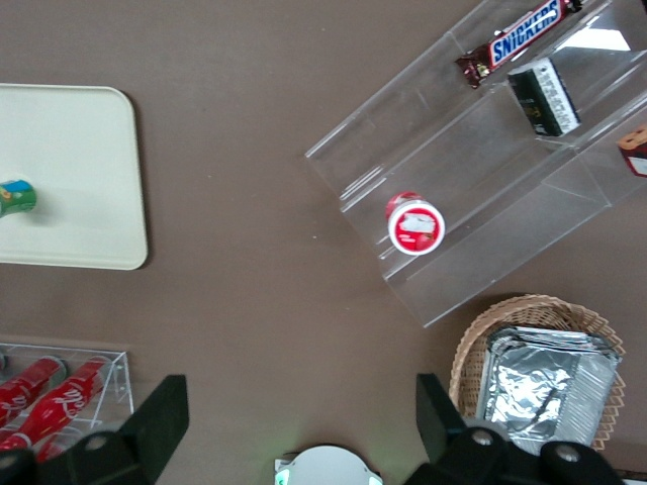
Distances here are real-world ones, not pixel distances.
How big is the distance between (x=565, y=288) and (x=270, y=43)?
542 mm

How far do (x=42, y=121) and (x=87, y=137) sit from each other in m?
0.067

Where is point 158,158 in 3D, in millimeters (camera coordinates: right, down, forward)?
(-245, -123, 559)

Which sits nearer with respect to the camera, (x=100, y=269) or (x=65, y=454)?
(x=65, y=454)

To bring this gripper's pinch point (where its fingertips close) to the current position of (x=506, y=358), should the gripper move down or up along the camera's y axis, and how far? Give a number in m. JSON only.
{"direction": "down", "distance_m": 0.105}

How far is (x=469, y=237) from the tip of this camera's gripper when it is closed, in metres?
0.405

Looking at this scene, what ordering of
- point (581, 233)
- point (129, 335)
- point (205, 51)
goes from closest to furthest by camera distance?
point (205, 51), point (581, 233), point (129, 335)

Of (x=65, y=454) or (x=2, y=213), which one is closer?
(x=65, y=454)

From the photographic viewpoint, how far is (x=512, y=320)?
0.563 m

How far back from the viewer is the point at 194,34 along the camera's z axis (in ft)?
1.672

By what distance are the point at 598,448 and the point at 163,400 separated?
70.1 centimetres

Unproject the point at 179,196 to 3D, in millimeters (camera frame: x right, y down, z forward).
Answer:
(-219, -69, 573)

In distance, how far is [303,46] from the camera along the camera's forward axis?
1.657 feet

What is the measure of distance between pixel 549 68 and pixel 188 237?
0.503 m

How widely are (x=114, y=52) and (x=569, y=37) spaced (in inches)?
22.59

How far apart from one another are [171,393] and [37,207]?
2.036ft

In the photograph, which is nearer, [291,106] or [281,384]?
[291,106]

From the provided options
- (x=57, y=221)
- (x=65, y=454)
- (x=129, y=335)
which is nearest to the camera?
(x=65, y=454)

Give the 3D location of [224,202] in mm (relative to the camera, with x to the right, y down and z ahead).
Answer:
(-151, -59, 571)

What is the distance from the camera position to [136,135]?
0.552m

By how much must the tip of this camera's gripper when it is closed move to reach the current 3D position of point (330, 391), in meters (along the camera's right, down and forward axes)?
(0.013, 0.195, 0.495)

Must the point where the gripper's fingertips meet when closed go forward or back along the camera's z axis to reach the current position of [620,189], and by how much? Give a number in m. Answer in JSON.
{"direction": "forward", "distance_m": 0.233}

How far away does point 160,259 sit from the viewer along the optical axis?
60.3 cm

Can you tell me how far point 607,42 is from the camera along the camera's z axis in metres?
0.471

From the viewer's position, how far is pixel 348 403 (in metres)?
0.654

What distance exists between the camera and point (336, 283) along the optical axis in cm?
59.5

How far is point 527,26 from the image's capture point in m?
0.438
